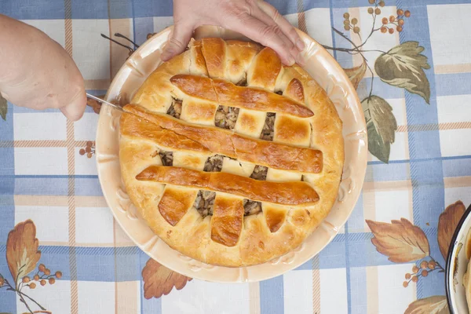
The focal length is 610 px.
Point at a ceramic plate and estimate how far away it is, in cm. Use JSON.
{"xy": [195, 267], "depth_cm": 71.2}
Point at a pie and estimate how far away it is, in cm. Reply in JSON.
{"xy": [231, 153], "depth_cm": 66.3}
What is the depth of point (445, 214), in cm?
76.0
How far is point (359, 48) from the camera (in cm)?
76.5
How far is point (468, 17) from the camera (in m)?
0.767
